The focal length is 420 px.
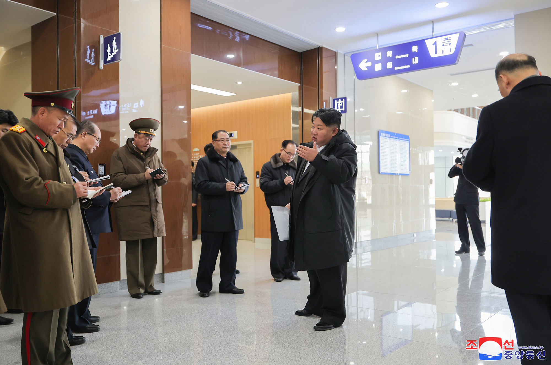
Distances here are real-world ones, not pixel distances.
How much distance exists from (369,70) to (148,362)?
542cm

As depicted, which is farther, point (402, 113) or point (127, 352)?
point (402, 113)

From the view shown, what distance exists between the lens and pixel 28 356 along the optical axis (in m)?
2.08

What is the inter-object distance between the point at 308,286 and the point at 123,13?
3.70 metres

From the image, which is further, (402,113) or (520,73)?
(402,113)

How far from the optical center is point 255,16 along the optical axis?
20.6 feet

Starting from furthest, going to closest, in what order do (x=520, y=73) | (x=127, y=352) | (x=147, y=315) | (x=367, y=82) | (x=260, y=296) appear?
(x=367, y=82) → (x=260, y=296) → (x=147, y=315) → (x=127, y=352) → (x=520, y=73)

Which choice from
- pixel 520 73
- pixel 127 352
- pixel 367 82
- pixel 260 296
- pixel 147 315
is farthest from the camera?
pixel 367 82

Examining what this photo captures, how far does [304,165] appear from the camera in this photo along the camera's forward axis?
10.8ft

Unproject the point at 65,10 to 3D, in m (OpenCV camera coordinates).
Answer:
(-2.24, -1.84, 4.54)

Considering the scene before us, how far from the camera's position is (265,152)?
366 inches

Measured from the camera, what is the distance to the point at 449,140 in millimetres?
17469

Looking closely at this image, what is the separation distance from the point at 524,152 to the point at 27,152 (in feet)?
7.43

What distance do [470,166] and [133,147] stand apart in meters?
3.46

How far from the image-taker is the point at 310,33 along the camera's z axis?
703 centimetres

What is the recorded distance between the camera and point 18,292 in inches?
81.8

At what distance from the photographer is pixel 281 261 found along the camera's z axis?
203 inches

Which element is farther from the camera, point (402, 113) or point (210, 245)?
point (402, 113)

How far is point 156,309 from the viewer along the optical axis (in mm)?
3822

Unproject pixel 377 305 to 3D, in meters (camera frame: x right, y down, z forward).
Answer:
(0.92, 1.12, 3.86)

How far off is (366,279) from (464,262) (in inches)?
83.6

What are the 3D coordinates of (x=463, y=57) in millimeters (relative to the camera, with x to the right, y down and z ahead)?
(3584, -2379, 8094)

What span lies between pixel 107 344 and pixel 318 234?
163 cm
